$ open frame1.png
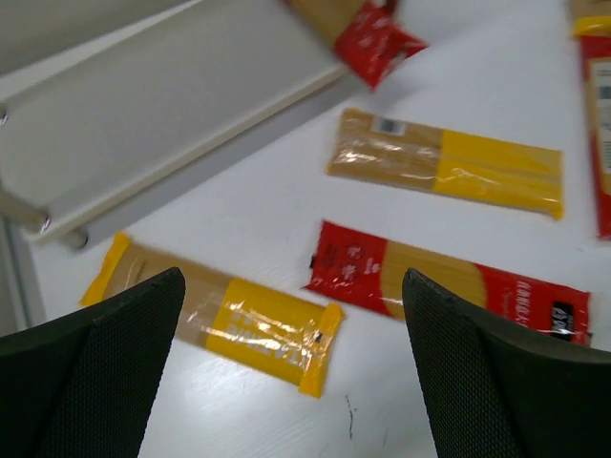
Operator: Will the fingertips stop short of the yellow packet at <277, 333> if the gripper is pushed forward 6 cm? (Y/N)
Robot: Y.
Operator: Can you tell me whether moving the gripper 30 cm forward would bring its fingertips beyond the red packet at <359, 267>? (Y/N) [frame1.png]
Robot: Y.
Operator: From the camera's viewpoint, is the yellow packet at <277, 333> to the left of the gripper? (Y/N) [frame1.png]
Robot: Y.
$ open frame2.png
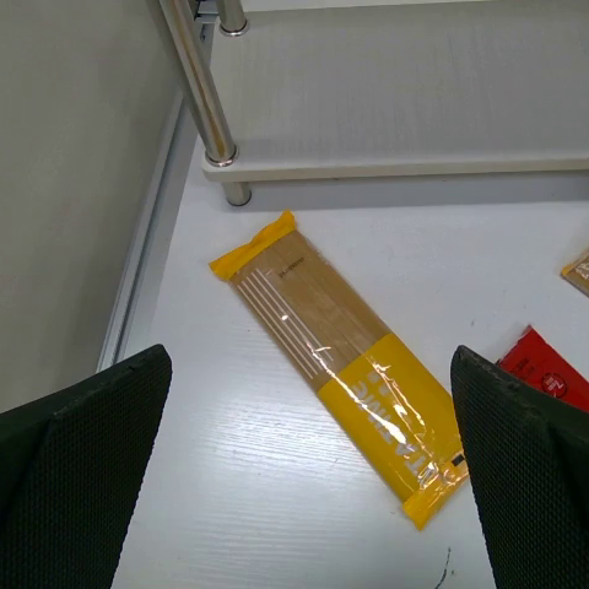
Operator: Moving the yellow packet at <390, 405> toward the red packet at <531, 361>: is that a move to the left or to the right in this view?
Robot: Right.
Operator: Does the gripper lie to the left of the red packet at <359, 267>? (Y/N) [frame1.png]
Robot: Y.
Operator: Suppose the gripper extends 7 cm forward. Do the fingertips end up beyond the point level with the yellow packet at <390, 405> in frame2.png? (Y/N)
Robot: N.
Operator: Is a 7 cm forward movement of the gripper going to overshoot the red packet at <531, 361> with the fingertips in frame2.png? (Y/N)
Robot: N.
